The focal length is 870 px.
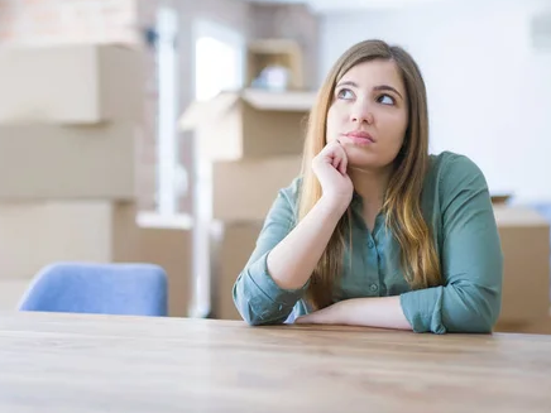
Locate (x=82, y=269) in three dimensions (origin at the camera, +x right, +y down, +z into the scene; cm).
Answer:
(-44, 14, 197)

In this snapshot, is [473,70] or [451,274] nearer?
[451,274]

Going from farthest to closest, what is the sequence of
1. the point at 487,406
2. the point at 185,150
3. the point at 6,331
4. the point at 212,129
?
1. the point at 185,150
2. the point at 212,129
3. the point at 6,331
4. the point at 487,406

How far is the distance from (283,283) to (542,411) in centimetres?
62

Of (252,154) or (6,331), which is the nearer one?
(6,331)

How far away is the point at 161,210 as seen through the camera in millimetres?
5779

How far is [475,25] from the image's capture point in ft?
23.6

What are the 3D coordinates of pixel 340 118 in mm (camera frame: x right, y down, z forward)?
(114, -156, 1529)

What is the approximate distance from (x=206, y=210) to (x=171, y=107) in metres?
2.89

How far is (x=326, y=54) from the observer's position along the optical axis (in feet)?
24.8

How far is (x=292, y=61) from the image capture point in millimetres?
7224

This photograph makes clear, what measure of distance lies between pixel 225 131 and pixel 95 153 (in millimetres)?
480

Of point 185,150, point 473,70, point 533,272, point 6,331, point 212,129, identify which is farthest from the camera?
point 473,70

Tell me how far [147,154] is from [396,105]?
12.5ft

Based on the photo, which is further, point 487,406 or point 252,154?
point 252,154

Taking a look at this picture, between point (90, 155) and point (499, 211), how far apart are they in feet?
4.33

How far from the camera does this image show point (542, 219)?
8.49 feet

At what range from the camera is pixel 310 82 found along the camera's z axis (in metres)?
7.35

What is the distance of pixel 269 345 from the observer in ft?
3.98

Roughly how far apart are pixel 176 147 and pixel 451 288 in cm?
467

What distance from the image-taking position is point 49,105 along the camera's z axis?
2.77m

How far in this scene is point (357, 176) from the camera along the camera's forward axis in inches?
62.4

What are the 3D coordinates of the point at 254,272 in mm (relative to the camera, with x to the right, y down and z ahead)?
(-35, 110, 1451)
